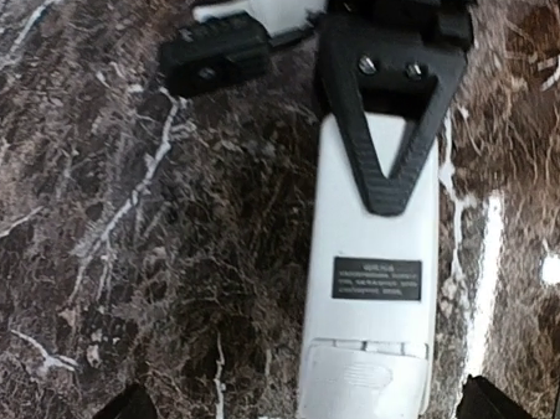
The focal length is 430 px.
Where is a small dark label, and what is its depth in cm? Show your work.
Location: (360, 278)
Edge pixels: (334, 277), (420, 282)
Size in the image = √((420 − 334)² + (282 − 277)²) = 86 px
Actual size ≈ 3.5 cm
Distance = focal length × actual size / size in the image = 430 × 3.5 / 86 = 17.5 cm
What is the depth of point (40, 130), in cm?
34.4
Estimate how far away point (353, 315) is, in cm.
16.0
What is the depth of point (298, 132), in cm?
32.3
